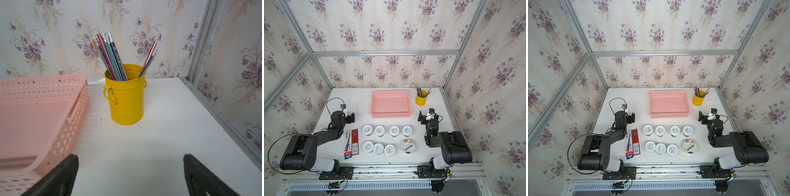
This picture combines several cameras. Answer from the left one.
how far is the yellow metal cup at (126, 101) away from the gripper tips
Estimated at 6.0 in.
